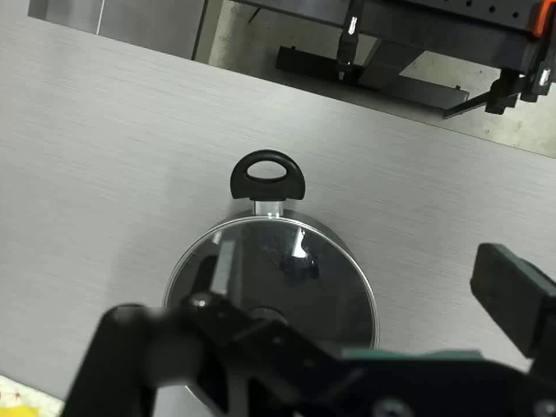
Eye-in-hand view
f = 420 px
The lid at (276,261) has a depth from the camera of 46.8 centimeters.
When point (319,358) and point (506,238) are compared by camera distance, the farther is point (506,238).
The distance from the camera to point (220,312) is 11.1 centimeters.
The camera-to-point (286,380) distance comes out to 8.2 centimeters.
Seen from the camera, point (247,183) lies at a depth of 46.4 centimeters.
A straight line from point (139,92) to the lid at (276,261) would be 30.2 centimeters long.
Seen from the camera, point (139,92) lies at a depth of 57.2 centimeters.
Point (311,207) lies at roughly 56.8 centimeters from the camera.
